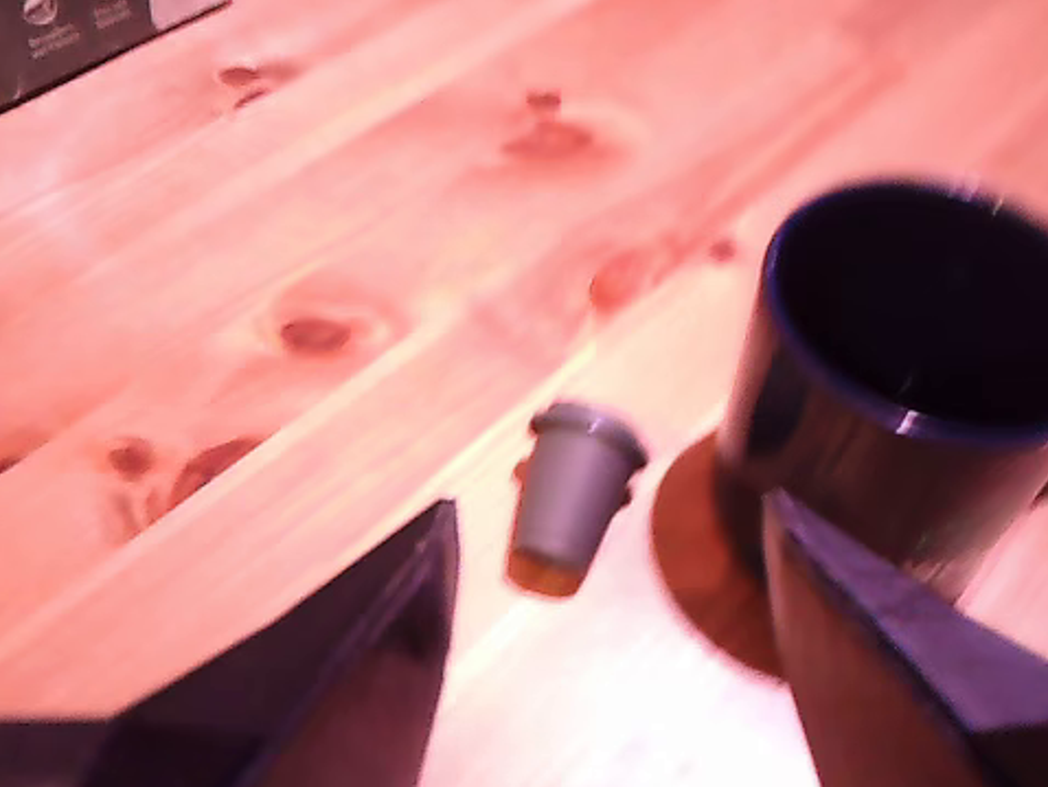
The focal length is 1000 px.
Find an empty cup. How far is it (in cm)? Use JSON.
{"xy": [924, 351], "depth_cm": 28.8}
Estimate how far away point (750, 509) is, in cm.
26.7
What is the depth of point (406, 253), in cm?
36.1
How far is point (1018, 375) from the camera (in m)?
0.261
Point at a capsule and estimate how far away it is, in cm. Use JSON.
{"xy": [573, 492], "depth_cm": 27.2}
